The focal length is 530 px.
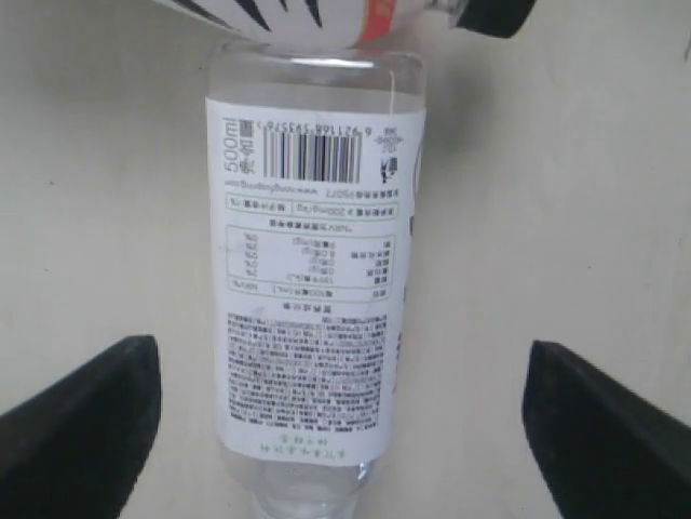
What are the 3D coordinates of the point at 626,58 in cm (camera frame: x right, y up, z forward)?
(9.6, 6.0, 18.2)

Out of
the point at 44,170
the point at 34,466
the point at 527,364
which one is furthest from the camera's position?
the point at 44,170

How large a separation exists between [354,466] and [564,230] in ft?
0.376

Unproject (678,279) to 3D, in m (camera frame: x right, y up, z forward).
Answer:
(0.129, -0.017, 0.206)

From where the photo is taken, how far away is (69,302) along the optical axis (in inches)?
8.86

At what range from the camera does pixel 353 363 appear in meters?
0.151

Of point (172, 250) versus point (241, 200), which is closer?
point (241, 200)

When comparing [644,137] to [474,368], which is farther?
[474,368]

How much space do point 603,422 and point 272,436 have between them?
0.341ft

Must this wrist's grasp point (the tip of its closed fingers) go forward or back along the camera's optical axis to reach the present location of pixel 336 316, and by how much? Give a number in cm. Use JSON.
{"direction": "forward", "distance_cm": 2.6}

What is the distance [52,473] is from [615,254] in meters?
0.196

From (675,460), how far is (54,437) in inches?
3.40

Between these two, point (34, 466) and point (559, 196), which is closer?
point (34, 466)

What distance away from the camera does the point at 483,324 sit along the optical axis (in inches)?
8.55

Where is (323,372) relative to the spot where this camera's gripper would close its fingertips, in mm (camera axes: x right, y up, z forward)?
(-7, -7, 33)

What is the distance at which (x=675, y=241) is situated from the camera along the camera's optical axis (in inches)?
7.92

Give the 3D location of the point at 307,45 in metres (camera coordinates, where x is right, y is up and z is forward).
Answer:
(-0.009, 0.046, 0.130)

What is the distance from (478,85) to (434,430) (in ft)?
0.481

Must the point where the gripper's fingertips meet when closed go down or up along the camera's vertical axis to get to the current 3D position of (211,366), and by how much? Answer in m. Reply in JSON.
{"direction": "down", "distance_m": 0.025}

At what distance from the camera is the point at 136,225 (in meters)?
0.212

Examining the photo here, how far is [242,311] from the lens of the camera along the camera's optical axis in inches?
5.85

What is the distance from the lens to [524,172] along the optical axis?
0.644ft

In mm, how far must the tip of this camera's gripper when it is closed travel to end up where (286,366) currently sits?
38

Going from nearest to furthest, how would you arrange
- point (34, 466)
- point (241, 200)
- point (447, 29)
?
1. point (34, 466)
2. point (241, 200)
3. point (447, 29)

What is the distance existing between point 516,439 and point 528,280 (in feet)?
0.247

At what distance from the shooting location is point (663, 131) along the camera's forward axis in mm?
189

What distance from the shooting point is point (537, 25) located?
0.592ft
